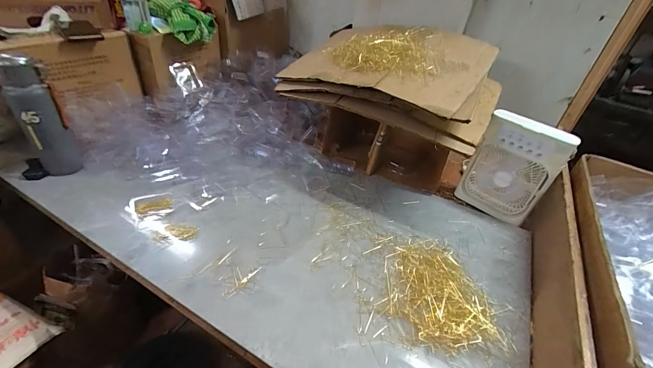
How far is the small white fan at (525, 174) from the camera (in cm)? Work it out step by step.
Edge pixels: (539, 122), (492, 216)
Actual size ≈ 27.3 cm
Size in pixels = √((539 - 492)² + (216 - 122)²) = 105 px
Focal length ≈ 310 px
Distance from the camera = focal length · actual size / size in pixels = 310 · 27.3 / 105 = 80.6 cm
